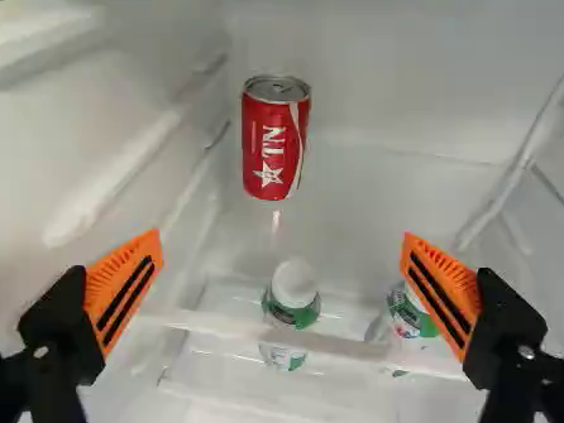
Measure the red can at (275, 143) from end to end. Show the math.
Physical size ≈ 11.0 cm
Edge pixels: (275, 76), (275, 200)
Size in the image = 200 - 76 = 124 px
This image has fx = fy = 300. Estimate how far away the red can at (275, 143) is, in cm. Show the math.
Depth = focal length * physical size / size in the image = 300 * 11.0 / 124 = 26.6 cm
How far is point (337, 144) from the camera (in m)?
0.40
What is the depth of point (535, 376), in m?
0.10
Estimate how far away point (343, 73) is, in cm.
34.9
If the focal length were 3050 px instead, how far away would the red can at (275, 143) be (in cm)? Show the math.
Depth = focal length * physical size / size in the image = 3050 * 11.0 / 124 = 270.6 cm
